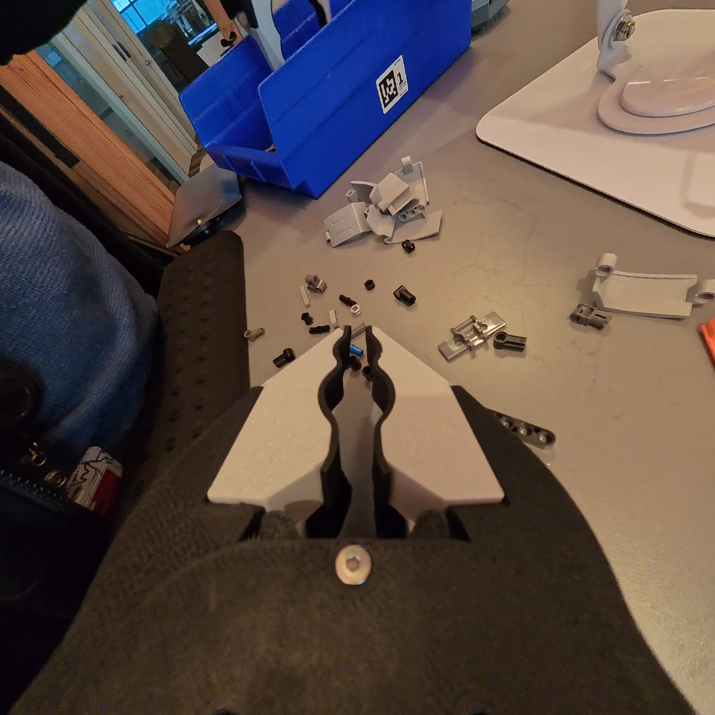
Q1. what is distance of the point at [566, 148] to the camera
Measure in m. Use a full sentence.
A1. Along the camera's viewing axis, the point at [566, 148] is 0.213 m out.

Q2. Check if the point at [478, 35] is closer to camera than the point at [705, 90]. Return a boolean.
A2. False

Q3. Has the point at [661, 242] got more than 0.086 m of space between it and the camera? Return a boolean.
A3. True

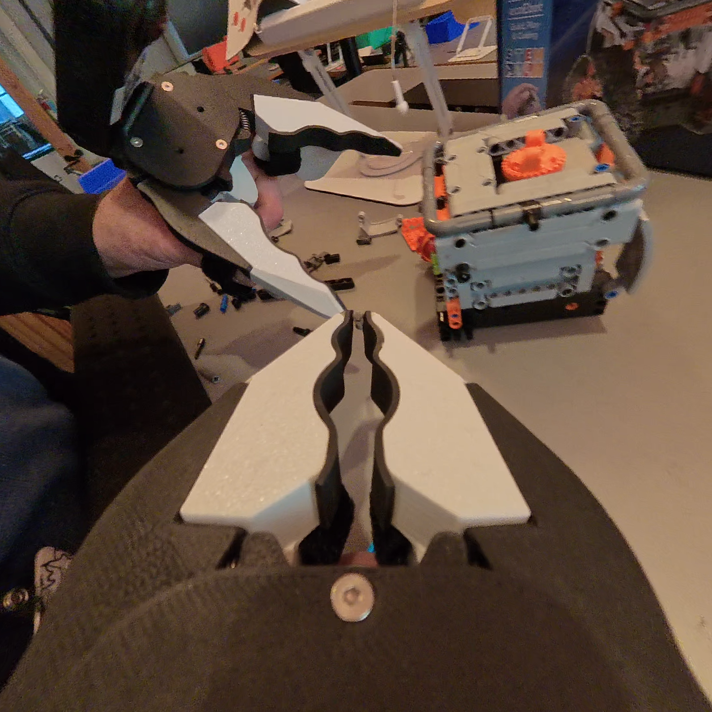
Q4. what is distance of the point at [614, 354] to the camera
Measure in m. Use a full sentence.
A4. Along the camera's viewing axis, the point at [614, 354] is 0.215 m out.

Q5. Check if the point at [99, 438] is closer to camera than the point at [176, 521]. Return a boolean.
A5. False

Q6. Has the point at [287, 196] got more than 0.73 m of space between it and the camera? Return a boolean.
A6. False

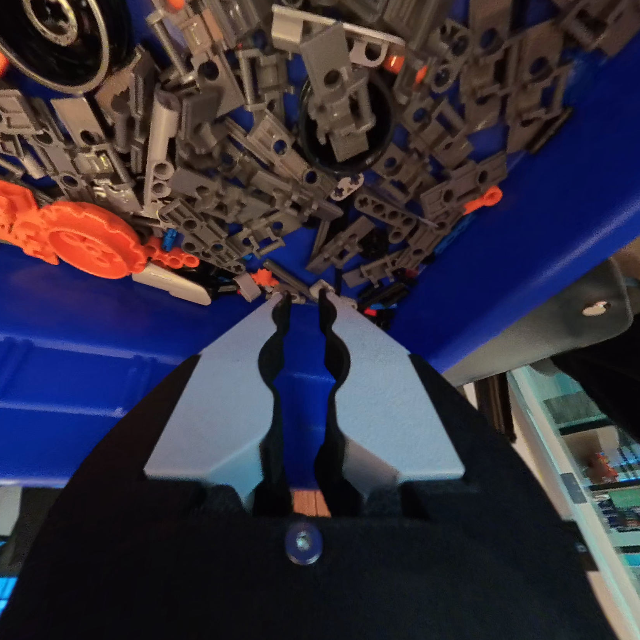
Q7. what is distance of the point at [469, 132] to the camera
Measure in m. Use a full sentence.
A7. Along the camera's viewing axis, the point at [469, 132] is 0.120 m out.

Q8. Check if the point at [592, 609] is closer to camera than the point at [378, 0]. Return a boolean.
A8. True

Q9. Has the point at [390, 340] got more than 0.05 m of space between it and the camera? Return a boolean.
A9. True

